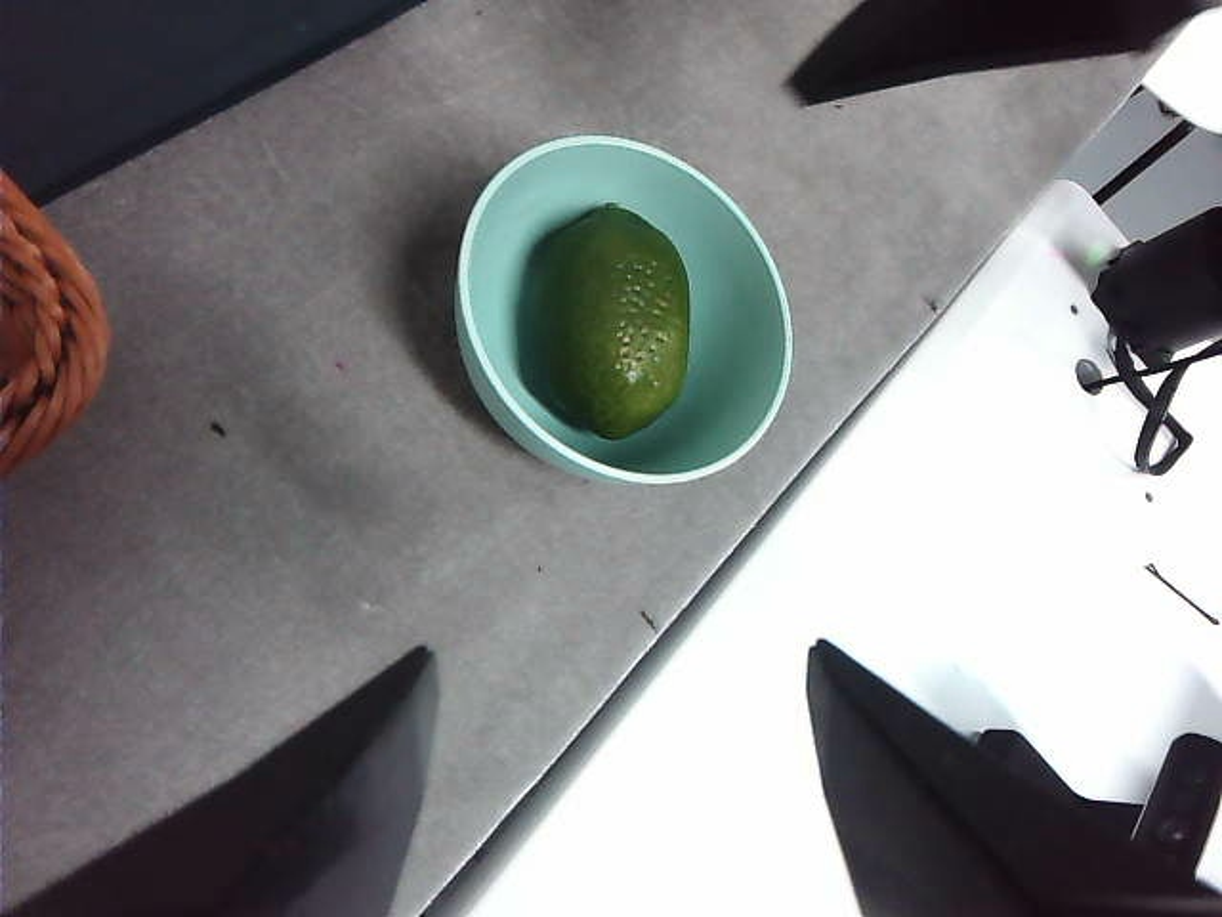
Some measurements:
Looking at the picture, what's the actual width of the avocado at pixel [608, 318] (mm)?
~48 millimeters
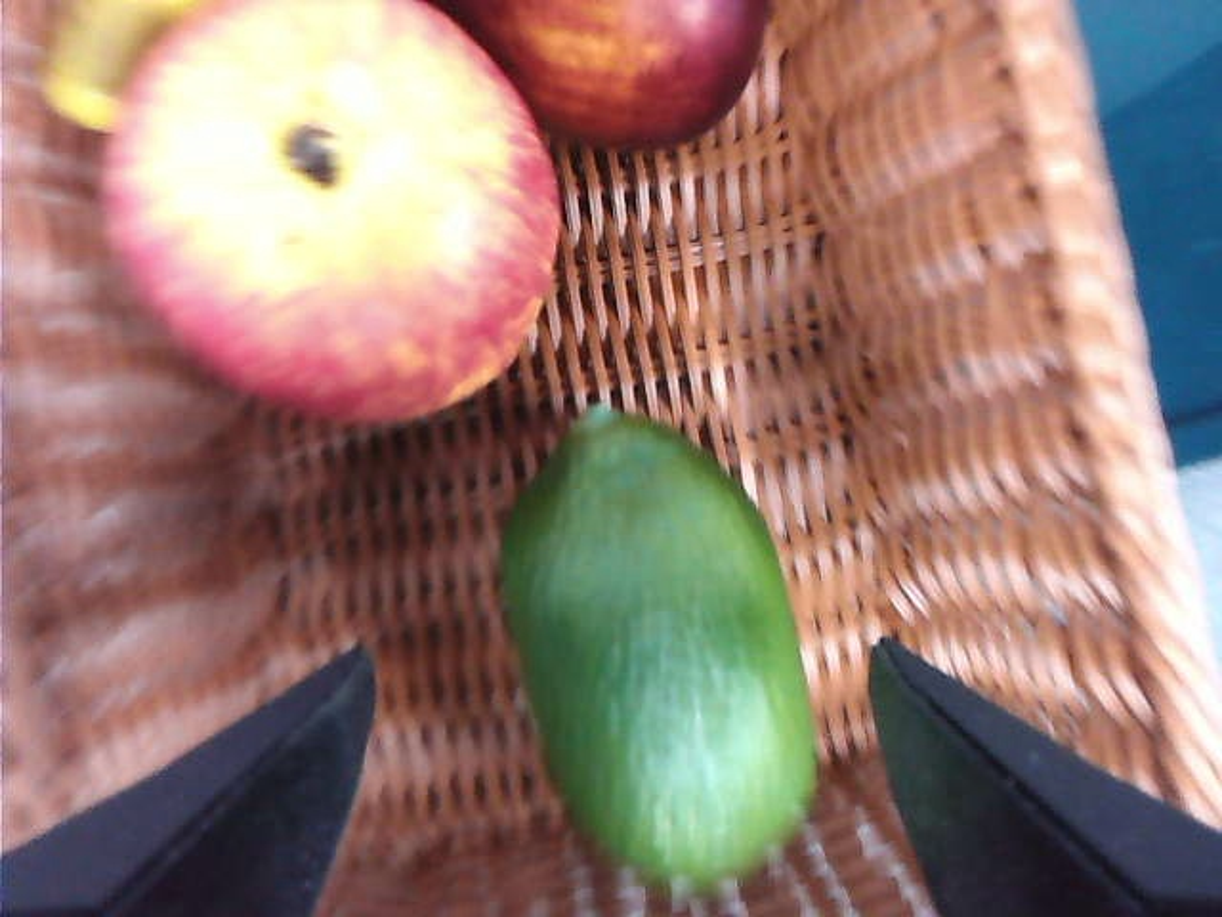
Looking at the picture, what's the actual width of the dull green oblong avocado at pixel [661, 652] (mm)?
~49 millimeters
